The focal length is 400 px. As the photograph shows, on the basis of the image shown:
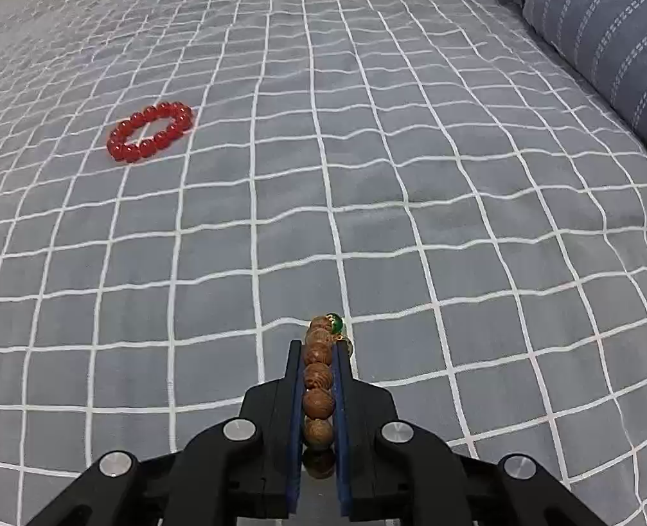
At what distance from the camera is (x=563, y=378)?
0.176m

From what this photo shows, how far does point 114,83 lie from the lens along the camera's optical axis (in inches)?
14.20

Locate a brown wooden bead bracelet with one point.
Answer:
[319,391]

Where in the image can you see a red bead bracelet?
(150, 132)

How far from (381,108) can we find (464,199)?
11.1 centimetres

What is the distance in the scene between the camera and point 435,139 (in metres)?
0.273

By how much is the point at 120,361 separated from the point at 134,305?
33mm

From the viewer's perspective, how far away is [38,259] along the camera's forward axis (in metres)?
0.221

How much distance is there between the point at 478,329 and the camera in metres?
0.196

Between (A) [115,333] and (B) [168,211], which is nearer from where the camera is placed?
(A) [115,333]

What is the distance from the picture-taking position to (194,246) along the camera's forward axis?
227 millimetres

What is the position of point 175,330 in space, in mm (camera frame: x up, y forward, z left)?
(-36, 198, 79)

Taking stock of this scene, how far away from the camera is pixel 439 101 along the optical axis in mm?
306

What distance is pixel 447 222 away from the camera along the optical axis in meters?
0.233

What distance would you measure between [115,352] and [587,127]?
39.8cm

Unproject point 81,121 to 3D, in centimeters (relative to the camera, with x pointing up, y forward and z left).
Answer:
(13.8, 31.7, 23.7)

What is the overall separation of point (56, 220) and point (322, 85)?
24.7 centimetres

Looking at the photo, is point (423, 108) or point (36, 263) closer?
point (36, 263)

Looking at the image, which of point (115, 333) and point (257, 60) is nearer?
point (115, 333)
